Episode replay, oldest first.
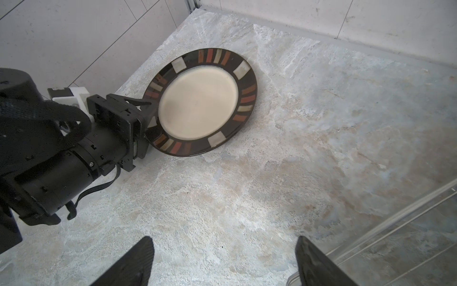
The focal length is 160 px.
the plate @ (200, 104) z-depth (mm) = 306
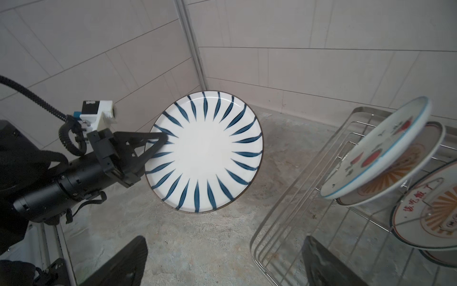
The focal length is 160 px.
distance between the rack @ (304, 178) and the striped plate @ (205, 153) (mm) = 278
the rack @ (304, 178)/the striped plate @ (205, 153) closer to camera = striped plate
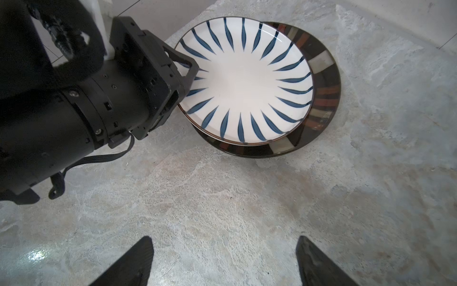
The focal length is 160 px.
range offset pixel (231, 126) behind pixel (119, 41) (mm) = 79
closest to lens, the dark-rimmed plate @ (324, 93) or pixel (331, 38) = dark-rimmed plate @ (324, 93)
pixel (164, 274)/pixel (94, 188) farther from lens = pixel (94, 188)
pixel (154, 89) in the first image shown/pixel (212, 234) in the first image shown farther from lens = pixel (154, 89) in the first image shown
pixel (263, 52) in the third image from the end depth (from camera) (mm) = 326
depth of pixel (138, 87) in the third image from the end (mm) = 378
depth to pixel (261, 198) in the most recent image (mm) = 212
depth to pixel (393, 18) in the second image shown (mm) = 316
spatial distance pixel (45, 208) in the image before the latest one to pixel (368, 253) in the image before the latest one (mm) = 516
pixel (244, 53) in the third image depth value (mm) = 241
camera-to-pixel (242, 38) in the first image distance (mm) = 357
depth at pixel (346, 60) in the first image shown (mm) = 277
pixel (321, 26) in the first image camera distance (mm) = 324
